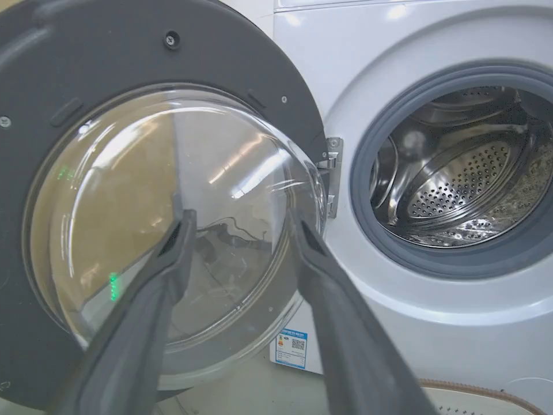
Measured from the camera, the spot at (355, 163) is 47.1 centimetres away.
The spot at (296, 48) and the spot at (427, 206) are 60.3 centimetres apart.
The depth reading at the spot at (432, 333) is 53.6 centimetres.
